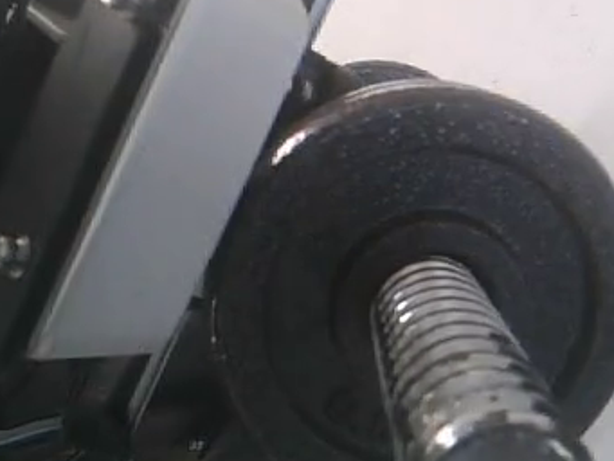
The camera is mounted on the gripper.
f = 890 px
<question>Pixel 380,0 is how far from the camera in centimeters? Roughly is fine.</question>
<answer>49 cm</answer>
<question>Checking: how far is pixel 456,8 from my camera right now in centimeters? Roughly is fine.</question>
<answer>45 cm</answer>
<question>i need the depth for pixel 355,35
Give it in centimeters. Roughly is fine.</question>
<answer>50 cm</answer>
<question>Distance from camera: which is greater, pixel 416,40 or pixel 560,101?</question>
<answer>pixel 416,40</answer>
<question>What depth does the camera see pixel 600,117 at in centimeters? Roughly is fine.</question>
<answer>38 cm</answer>
